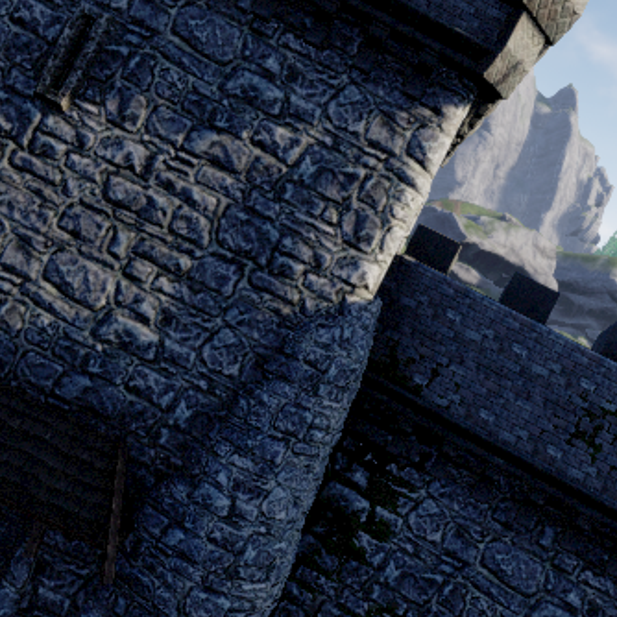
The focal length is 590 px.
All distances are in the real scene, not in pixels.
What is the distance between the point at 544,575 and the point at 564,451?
2.71 m

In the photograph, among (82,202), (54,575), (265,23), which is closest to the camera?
(265,23)

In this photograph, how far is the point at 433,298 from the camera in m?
12.0

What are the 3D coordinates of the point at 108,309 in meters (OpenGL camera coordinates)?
(-3.47, 0.06, -11.37)

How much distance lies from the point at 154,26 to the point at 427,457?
32.6ft

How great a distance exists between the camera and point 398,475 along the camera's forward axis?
12.9 metres

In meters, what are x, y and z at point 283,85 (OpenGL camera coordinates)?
(-0.42, 4.05, -10.55)

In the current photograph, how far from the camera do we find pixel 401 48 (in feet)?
33.5

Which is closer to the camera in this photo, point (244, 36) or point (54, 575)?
point (244, 36)

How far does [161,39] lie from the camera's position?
10.7m

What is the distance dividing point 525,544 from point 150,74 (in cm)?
1171

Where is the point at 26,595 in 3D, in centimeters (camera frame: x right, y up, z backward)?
(-486, -502, -1213)

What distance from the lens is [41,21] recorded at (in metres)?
10.9

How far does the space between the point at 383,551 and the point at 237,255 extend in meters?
7.02

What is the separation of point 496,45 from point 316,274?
516 cm

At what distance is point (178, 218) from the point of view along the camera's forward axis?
11048mm

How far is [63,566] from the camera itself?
1200cm

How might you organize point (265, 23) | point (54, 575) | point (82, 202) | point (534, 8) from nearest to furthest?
point (534, 8) → point (265, 23) → point (82, 202) → point (54, 575)

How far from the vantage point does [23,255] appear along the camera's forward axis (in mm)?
11436

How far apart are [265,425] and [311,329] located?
1.85m

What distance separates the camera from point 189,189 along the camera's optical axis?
432 inches

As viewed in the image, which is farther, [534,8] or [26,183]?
[26,183]
